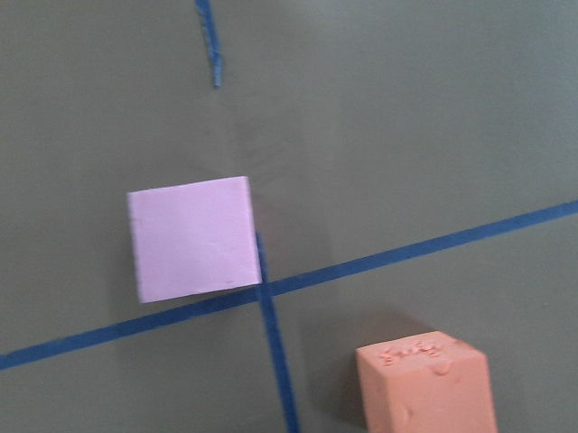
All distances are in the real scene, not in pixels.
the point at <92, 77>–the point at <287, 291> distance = 0.20 metres
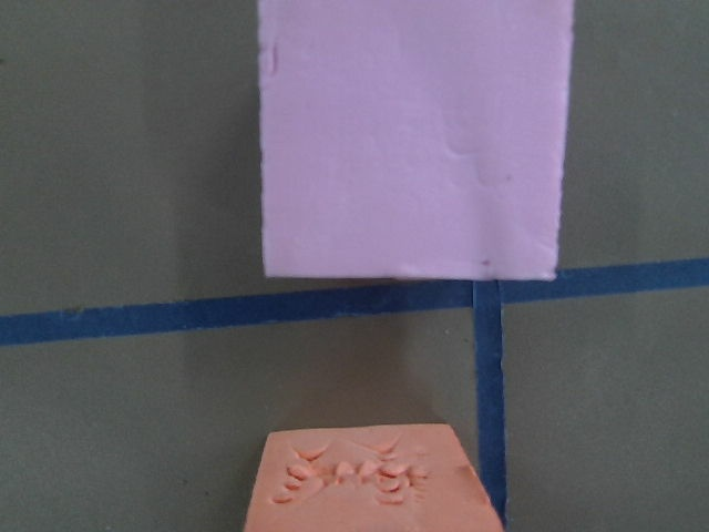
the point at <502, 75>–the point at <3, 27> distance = 0.14 metres
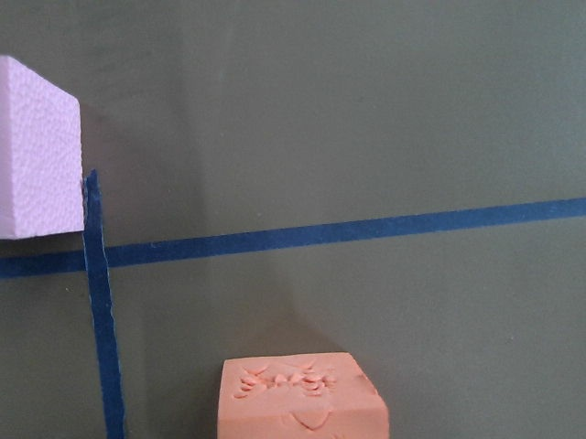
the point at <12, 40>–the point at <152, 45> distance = 0.06 metres
